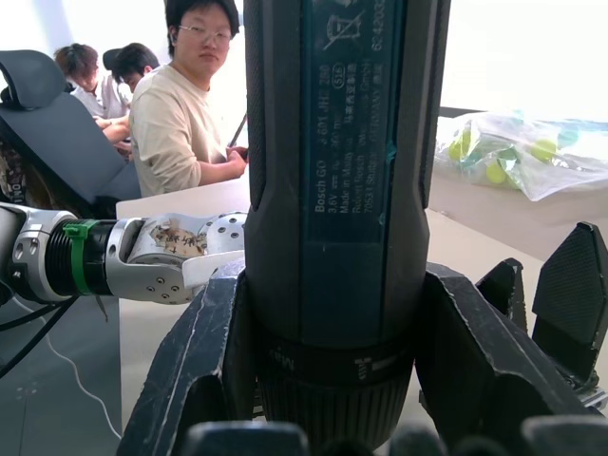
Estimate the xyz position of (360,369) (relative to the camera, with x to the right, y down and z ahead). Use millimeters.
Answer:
(10, 27, 71)

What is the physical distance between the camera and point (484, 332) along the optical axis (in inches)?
2.37

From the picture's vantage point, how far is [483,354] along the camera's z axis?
57 millimetres

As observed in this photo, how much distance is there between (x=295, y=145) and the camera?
60 mm

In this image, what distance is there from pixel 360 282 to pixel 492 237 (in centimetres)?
41.5

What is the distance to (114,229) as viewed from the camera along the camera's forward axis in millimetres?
261

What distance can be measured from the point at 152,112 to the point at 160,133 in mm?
58

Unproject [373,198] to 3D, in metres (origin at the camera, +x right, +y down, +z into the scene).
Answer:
(0.011, -0.005, 0.061)

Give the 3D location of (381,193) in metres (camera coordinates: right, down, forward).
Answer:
(0.012, -0.005, 0.061)

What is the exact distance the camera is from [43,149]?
928 mm

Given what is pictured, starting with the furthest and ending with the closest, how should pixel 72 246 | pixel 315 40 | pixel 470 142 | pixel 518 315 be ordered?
pixel 470 142
pixel 72 246
pixel 518 315
pixel 315 40

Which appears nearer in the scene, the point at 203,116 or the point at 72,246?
the point at 72,246

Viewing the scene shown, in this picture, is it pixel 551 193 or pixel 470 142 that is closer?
pixel 551 193

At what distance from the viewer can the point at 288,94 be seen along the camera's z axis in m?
0.059

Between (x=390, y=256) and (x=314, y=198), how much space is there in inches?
0.66

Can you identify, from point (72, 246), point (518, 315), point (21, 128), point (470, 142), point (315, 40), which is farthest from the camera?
point (21, 128)

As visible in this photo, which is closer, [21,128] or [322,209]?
[322,209]

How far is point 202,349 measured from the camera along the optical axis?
59 mm

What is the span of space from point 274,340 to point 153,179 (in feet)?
3.025

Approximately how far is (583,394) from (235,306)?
0.557 feet

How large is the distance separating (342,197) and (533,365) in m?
0.038

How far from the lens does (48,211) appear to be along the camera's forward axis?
0.923ft

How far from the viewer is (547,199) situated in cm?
50.2
